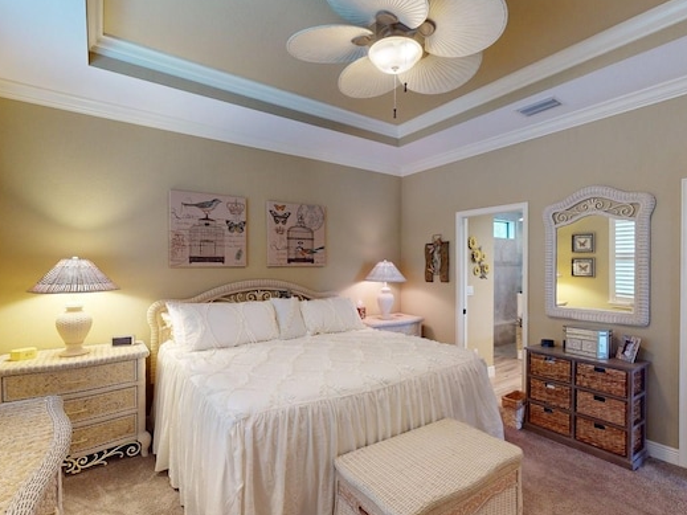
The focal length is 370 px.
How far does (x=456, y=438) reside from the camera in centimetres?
187

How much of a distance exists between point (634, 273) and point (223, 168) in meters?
3.65

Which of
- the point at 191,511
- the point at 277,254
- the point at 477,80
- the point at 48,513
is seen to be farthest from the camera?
the point at 277,254

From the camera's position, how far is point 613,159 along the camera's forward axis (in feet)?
9.39

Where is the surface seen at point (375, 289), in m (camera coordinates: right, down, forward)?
(0.41, 0.41, 4.62)

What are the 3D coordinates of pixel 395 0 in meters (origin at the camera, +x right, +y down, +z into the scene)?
(0.23, -1.10, 1.59)

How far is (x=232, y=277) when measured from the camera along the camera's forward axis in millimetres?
3642

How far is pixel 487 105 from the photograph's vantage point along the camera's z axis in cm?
316

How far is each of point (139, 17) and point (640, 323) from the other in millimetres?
4025

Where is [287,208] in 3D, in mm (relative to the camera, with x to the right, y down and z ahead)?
(-578, -513, 3938)

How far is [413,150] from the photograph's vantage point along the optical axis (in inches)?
165

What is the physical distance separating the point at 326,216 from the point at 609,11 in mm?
2905

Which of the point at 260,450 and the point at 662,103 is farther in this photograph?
the point at 662,103

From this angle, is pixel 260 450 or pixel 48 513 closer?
pixel 48 513

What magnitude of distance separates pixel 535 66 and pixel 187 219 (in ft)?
10.2

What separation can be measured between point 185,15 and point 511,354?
6003mm

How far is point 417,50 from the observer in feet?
5.95

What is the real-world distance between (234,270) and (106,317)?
3.62 ft

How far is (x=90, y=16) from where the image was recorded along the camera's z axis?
2.20 m

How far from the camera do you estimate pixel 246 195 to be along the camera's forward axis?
3.73m

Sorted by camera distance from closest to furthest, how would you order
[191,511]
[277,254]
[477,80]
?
[191,511] < [477,80] < [277,254]

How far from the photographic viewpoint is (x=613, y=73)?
2.47 m

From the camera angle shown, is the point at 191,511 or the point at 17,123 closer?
the point at 191,511
